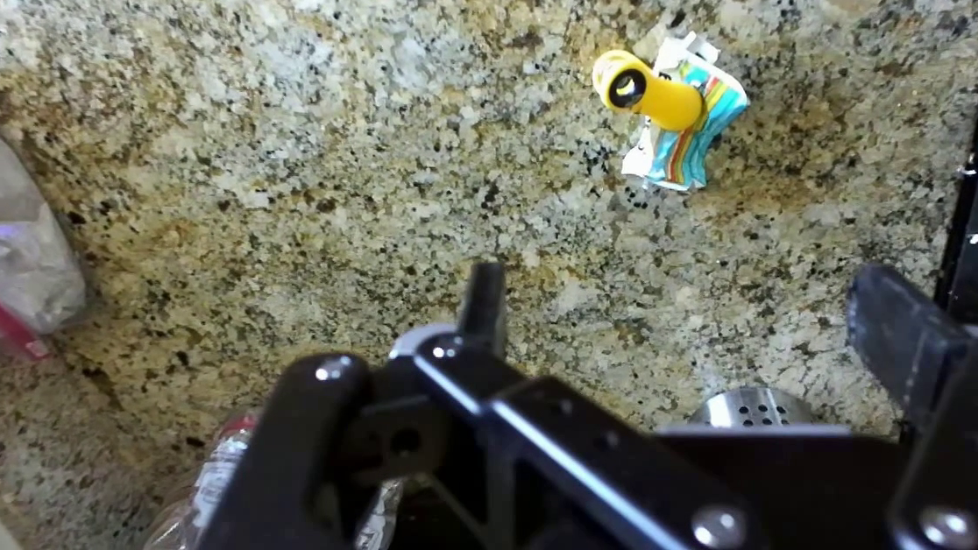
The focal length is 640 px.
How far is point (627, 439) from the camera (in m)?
0.086
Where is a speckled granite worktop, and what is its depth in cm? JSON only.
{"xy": [348, 138], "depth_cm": 45.5}
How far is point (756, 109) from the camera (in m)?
0.436
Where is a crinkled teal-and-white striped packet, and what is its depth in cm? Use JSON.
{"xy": [685, 155], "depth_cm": 43.9}
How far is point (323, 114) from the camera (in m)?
0.448
